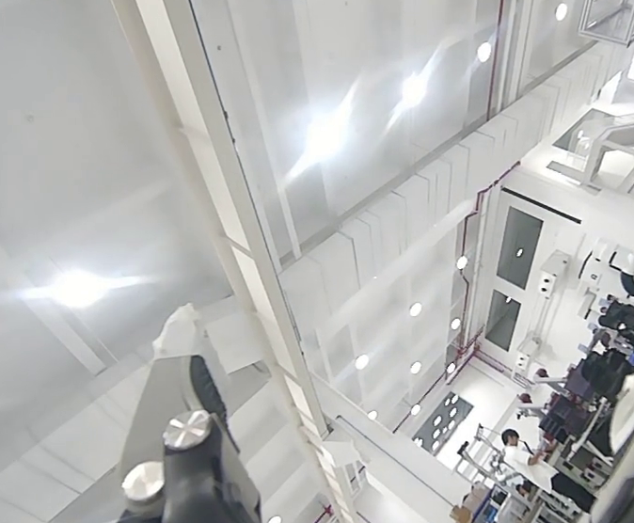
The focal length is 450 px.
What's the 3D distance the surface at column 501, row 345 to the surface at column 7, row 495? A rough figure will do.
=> Around 665 cm
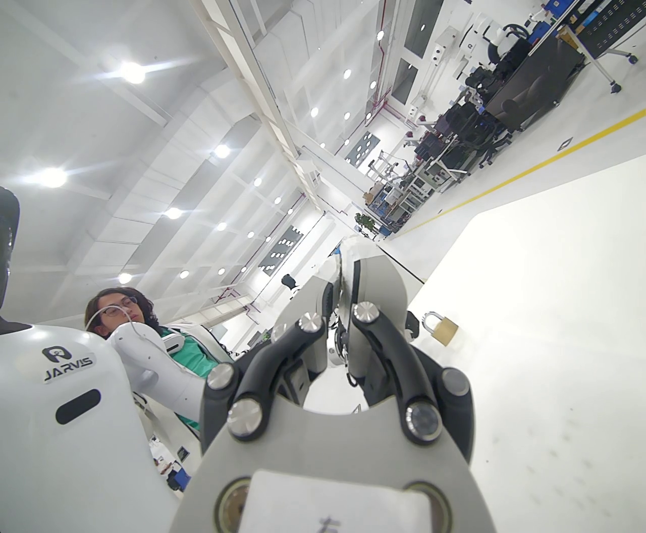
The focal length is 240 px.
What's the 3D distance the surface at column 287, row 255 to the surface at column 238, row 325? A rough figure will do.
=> Around 221 cm
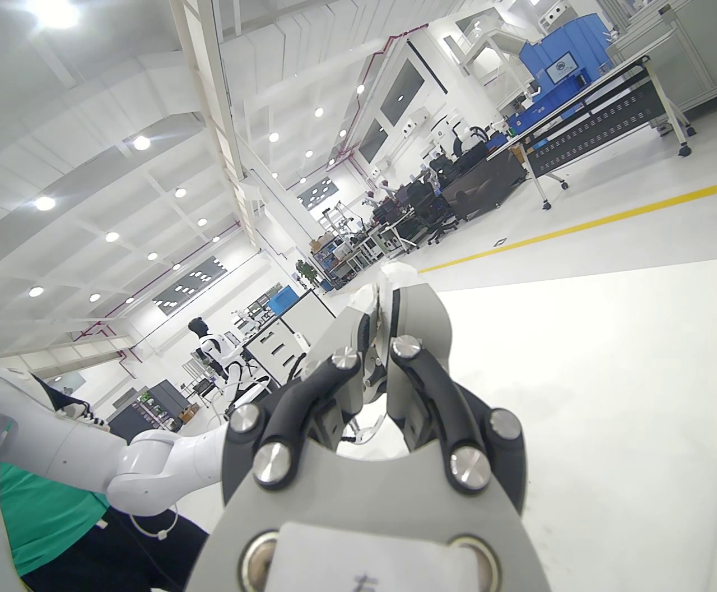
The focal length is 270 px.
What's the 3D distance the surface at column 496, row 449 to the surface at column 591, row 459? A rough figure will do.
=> Around 29 cm
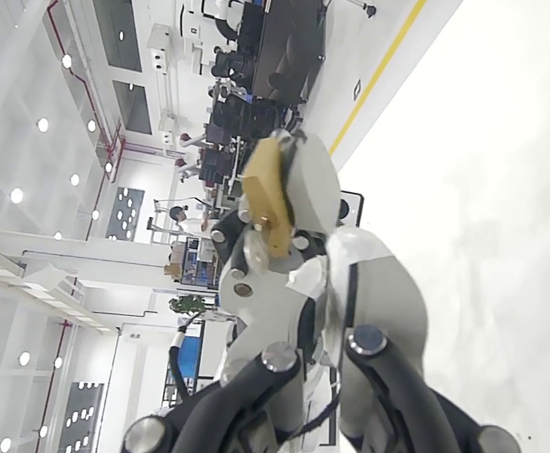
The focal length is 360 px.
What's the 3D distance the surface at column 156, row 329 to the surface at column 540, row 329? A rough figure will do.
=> Around 654 cm
